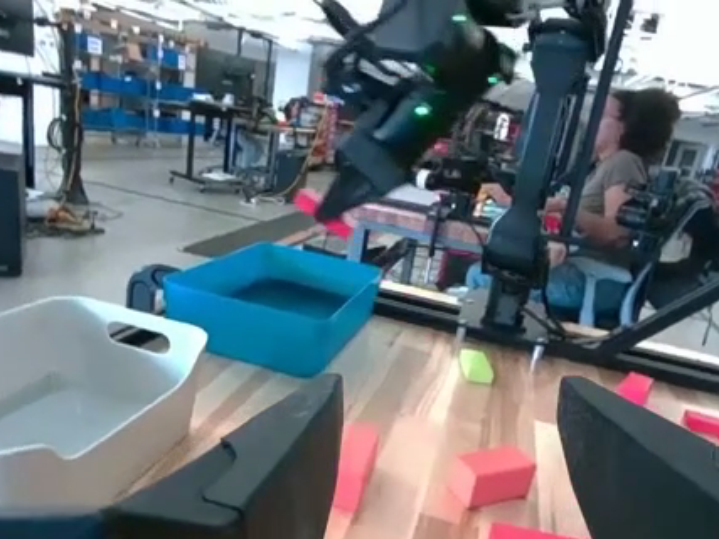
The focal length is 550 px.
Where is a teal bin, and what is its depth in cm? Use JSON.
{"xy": [266, 330], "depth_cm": 54.3}
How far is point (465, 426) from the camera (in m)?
0.522
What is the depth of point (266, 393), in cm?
51.3
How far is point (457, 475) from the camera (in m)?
0.415
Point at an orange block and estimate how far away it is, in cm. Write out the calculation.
Position in the image: (361, 435)
Edges: (350, 511), (362, 426)
Span in pixels = √((362 − 350)² + (511 − 426)²) = 86 px
Actual span ≈ 6.7 cm
Distance from the camera = focal length × actual span / span in pixels = 550 × 6.7 / 86 = 42.8 cm
